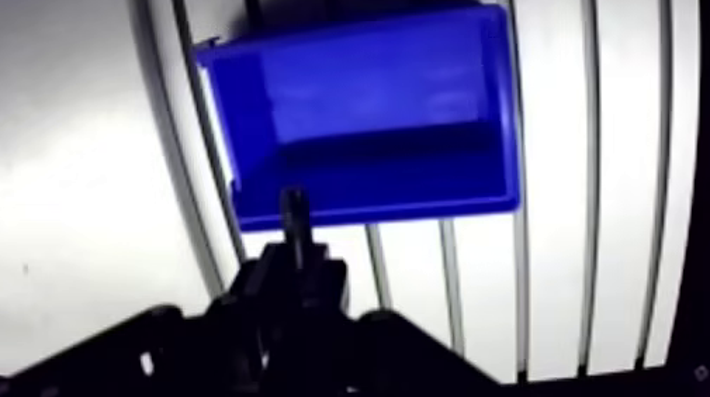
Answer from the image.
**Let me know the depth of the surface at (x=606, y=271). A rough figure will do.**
35 centimeters

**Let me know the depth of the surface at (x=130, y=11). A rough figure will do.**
31 centimeters

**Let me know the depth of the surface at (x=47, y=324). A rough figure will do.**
45 centimeters

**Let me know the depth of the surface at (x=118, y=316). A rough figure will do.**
42 centimeters

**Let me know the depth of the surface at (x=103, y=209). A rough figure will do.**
38 centimeters

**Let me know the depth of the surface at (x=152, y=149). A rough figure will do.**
35 centimeters

